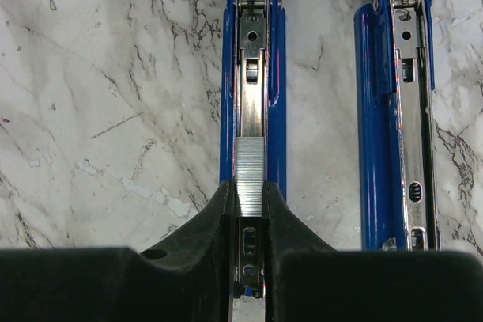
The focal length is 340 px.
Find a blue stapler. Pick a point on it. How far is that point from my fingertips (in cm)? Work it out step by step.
Where the fingertips would meet: pixel (253, 188), depth ≈ 14.9 cm
Blue stapler: pixel (392, 20), depth ≈ 15.2 cm
Forward = object depth − fingertip depth = 15.2 − 14.9 = 0.3 cm
Right of the fingertips ≈ 6.2 cm
Down from the fingertips ≈ -7.4 cm
Distance = √(forward² + right² + down²) = √(0.3² + 6.2² + (-7.4)²) = 9.7 cm
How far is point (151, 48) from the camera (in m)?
0.183
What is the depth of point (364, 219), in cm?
18.2
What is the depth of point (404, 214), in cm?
15.8
